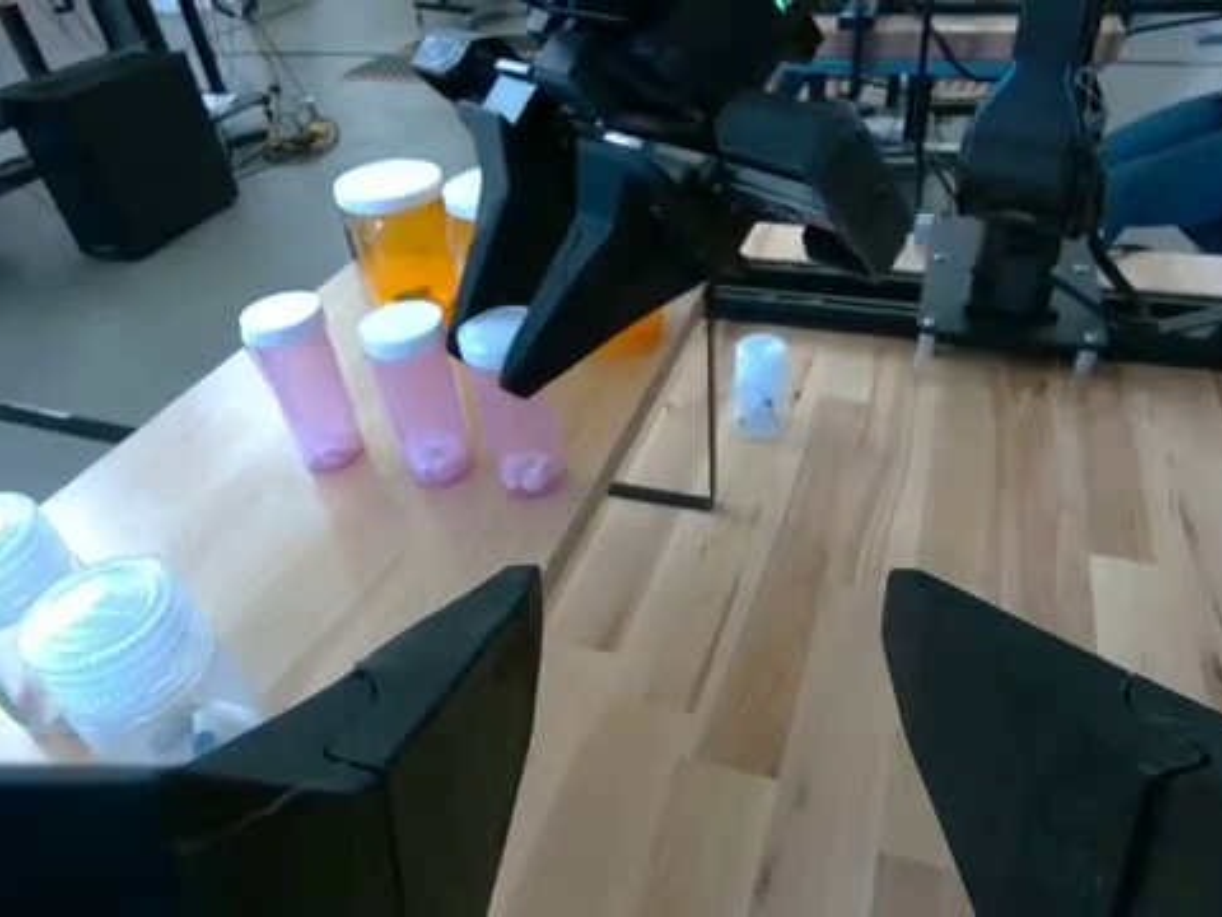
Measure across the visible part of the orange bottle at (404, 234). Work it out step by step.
Actual size ~ 4.3 cm
Endpoints: (349, 244), (447, 228)
Apparent size = sqrt((447 - 349)**2 + (244 - 228)**2) = 99 px
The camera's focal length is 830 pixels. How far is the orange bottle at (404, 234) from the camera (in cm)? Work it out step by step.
Distance from the camera = focal length * actual size / apparent size = 830 * 4.3 / 99 = 36.1 cm
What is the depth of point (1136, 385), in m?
0.551
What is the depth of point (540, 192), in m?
0.260
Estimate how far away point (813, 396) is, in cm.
57.1
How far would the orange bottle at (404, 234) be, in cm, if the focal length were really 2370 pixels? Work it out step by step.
Distance from the camera = focal length * actual size / apparent size = 2370 * 4.3 / 99 = 102.9 cm
